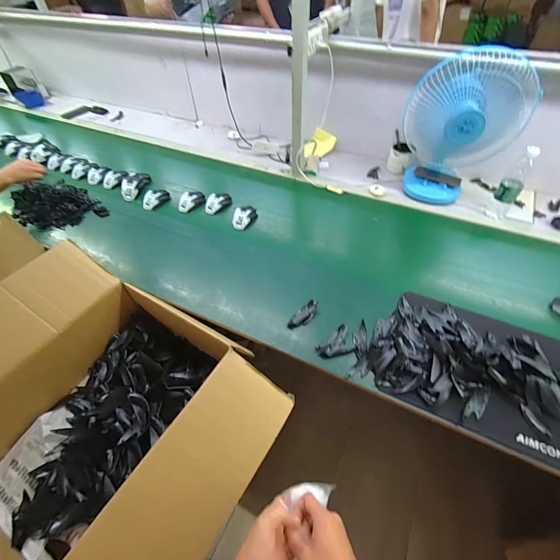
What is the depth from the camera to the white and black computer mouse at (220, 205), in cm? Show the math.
Opposite edges: (205, 204), (231, 204)
True span across the line of sight: about 9.6 cm
Apparent span = 231 - 205 = 26 px
Focal length: about 300 px
Distance from the camera = focal length * true span / apparent span = 300 * 9.6 / 26 = 110.8 cm
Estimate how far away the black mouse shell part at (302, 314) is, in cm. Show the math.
Opposite edges: (288, 328), (317, 301)
True span across the line of sight: about 10.4 cm
Apparent span = sqrt((317 - 288)^2 + (328 - 301)^2) = 40 px
Distance from the camera = focal length * true span / apparent span = 300 * 10.4 / 40 = 78.0 cm
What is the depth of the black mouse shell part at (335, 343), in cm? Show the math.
Opposite edges: (321, 357), (353, 341)
True span across the line of sight: about 9.0 cm
Apparent span = sqrt((353 - 321)^2 + (357 - 341)^2) = 36 px
Distance from the camera = focal length * true span / apparent span = 300 * 9.0 / 36 = 75.0 cm
